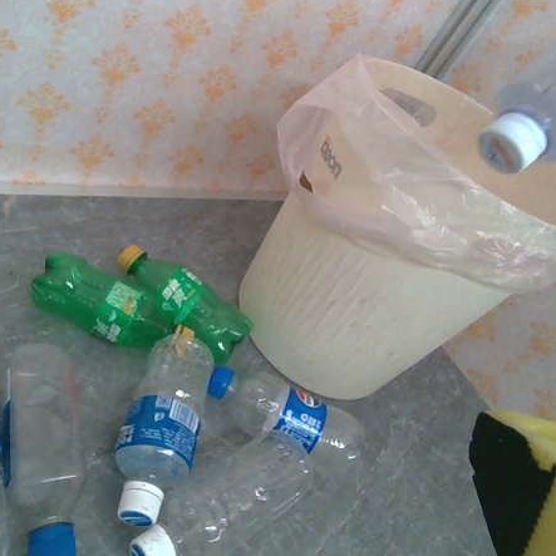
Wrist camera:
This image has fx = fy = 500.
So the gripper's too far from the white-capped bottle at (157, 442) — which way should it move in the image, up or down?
down
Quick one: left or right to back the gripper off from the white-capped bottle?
right
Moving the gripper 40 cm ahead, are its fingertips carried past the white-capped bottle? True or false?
True.
